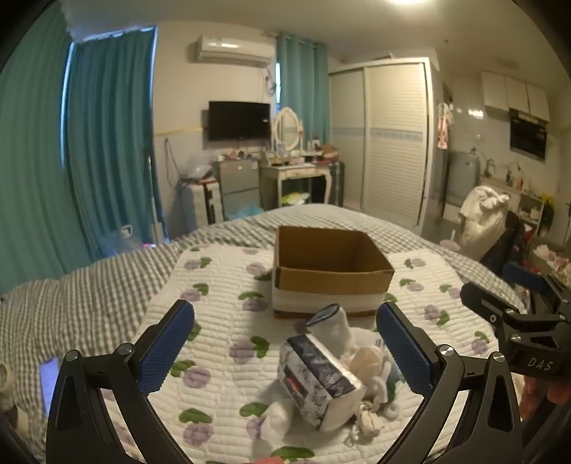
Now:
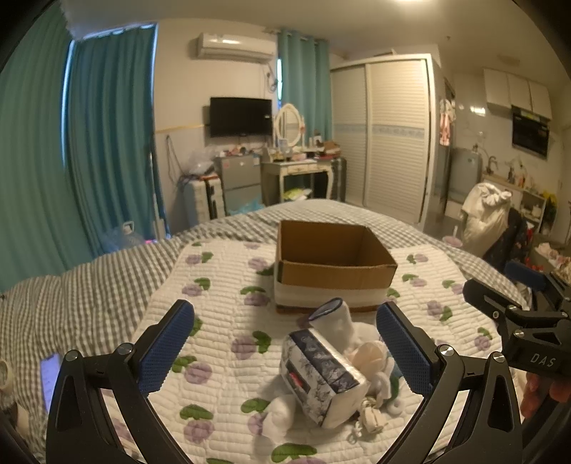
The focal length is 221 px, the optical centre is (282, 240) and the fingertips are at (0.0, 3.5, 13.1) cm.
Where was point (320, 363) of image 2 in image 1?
[317, 368]
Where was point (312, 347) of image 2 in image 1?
[309, 352]
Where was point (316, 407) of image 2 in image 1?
[313, 411]
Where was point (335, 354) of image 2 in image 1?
[332, 359]
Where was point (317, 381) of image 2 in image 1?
[314, 386]
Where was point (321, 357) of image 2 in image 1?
[318, 362]
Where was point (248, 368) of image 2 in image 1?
[247, 373]
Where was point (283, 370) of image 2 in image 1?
[281, 375]
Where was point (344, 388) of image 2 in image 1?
[341, 393]
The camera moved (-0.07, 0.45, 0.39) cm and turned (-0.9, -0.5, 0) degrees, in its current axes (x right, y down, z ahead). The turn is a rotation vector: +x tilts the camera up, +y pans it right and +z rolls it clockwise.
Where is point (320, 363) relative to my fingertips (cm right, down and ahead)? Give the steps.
In image 1: (317, 368)
Lens distortion: too large to triangulate
Estimated depth ≈ 21.1 cm
Right of the camera ≈ 4.1 cm
Down from the camera ≈ 13.4 cm
From the fingertips = (right, down, depth) − fingertips = (4.1, 13.4, 21.1) − (0.0, 3.5, 13.1) = (4.1, 9.9, 8.0) cm
Would closing now pinch that exact spot? no
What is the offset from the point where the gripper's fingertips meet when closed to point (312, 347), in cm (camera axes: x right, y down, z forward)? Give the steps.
In image 1: (309, 352)
Lens distortion: too large to triangulate
Estimated depth ≈ 23.8 cm
Right of the camera ≈ 3.5 cm
Down from the camera ≈ 12.6 cm
From the fingertips = (right, down, depth) − fingertips = (3.5, 12.6, 23.8) − (0.0, 3.5, 13.1) = (3.5, 9.1, 10.7) cm
Would closing now pinch that exact spot? no
